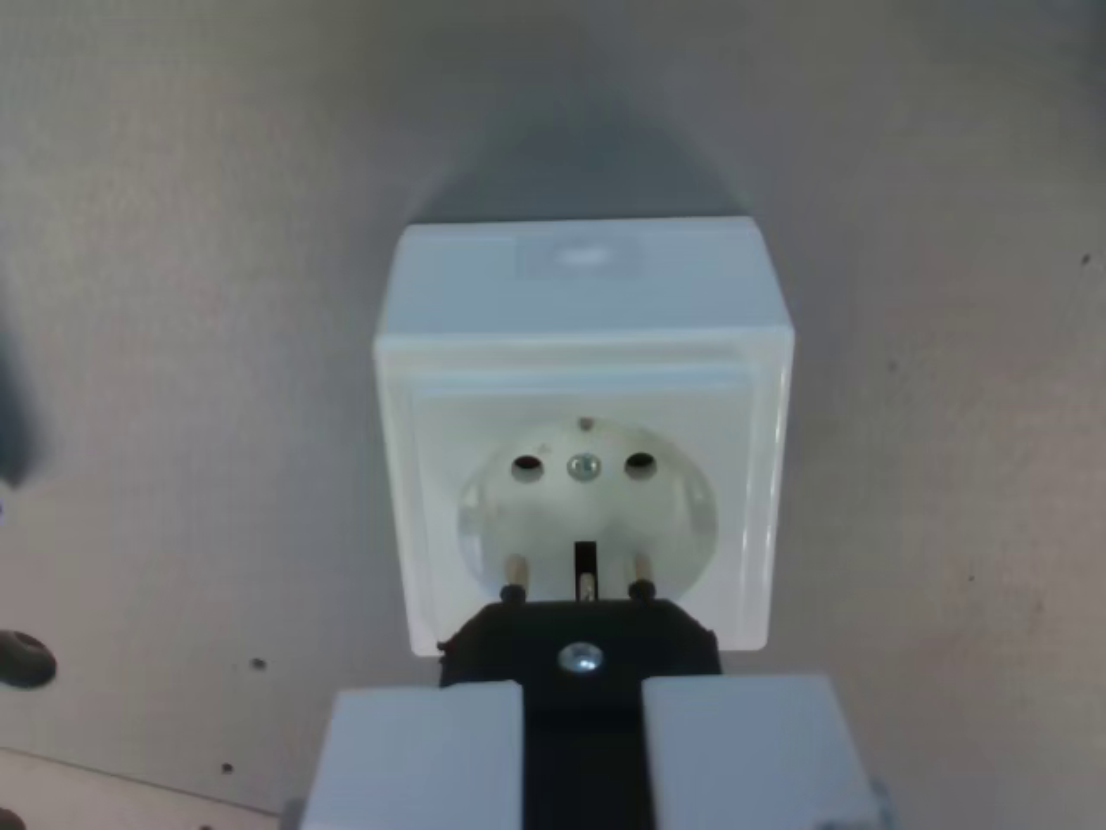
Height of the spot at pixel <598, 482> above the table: 3.3cm
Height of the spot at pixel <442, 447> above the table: 5.0cm
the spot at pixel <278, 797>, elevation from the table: 0.0cm
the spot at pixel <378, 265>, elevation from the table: 0.0cm
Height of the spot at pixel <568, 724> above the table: 10.1cm
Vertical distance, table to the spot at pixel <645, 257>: 1.8cm
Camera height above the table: 18.1cm
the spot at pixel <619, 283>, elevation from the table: 2.8cm
